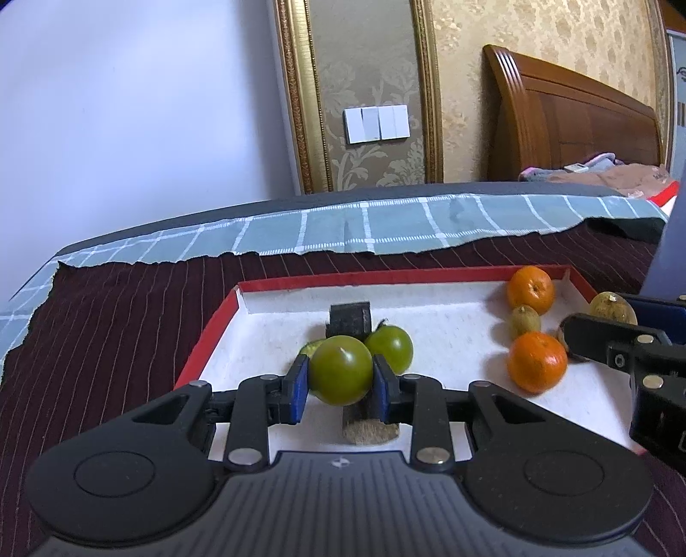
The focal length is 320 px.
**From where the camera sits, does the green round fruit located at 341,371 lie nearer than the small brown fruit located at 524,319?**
yes

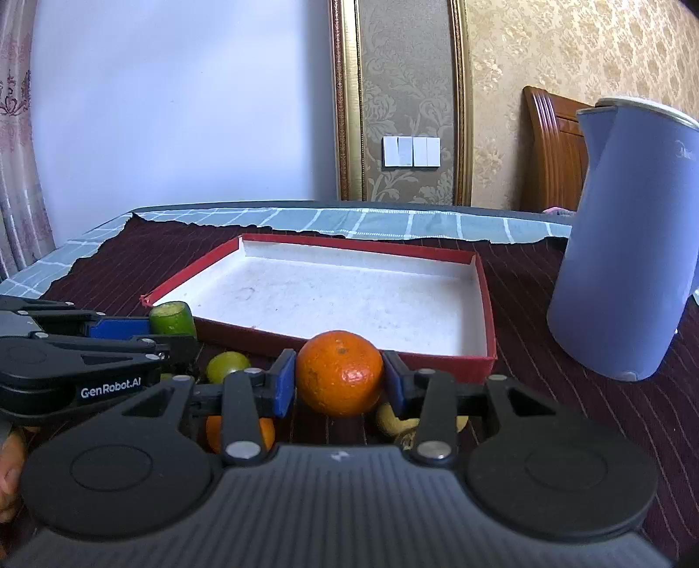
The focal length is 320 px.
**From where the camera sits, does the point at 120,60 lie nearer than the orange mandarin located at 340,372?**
no

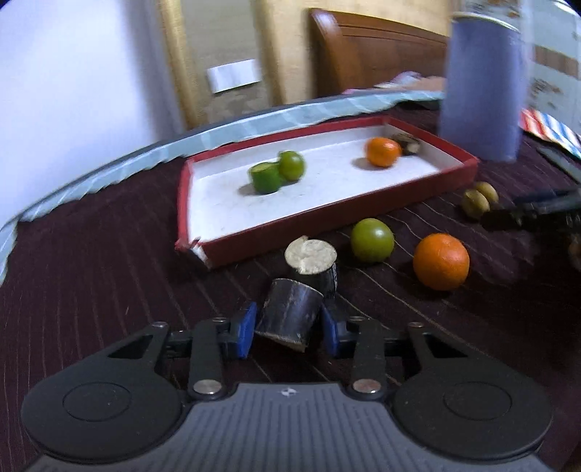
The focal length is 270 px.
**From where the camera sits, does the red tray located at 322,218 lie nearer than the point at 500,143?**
yes

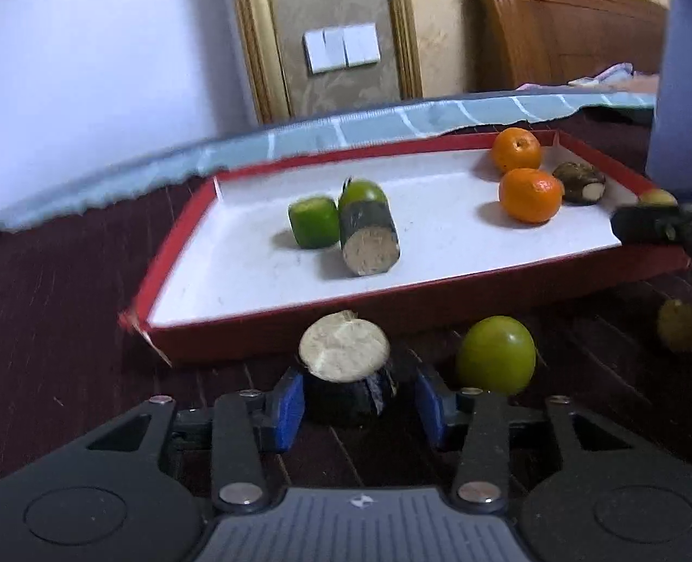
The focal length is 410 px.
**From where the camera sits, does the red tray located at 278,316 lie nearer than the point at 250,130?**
yes

